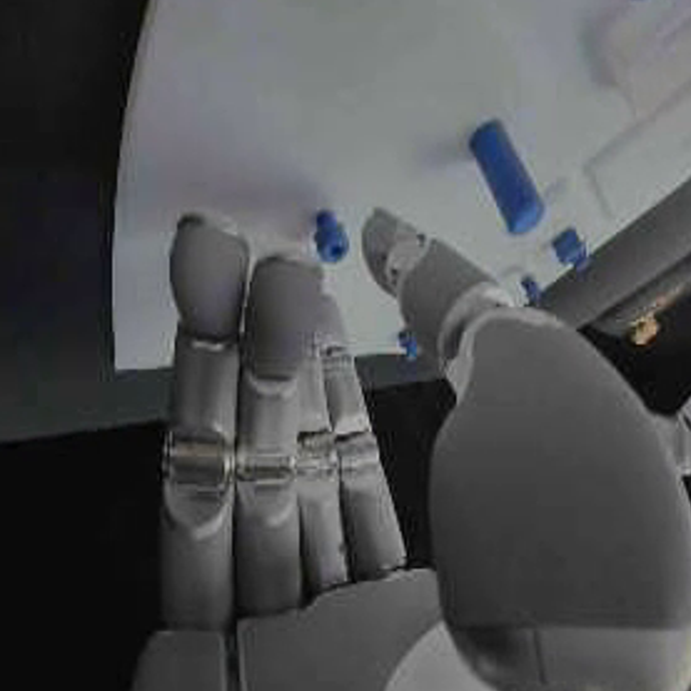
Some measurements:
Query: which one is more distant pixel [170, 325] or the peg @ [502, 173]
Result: pixel [170, 325]
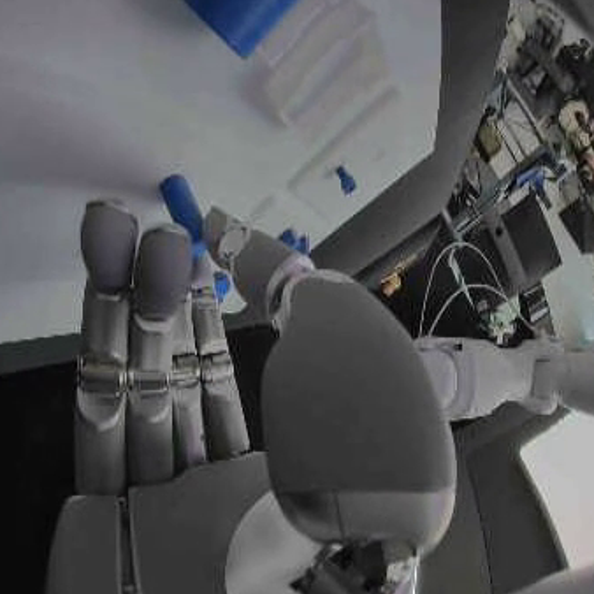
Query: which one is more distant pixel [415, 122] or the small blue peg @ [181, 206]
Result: pixel [415, 122]
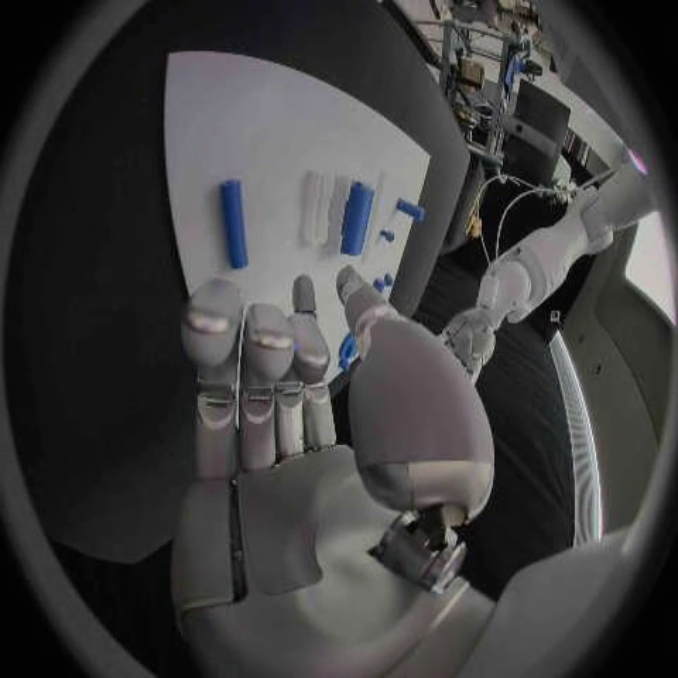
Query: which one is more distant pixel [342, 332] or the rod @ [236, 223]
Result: pixel [342, 332]
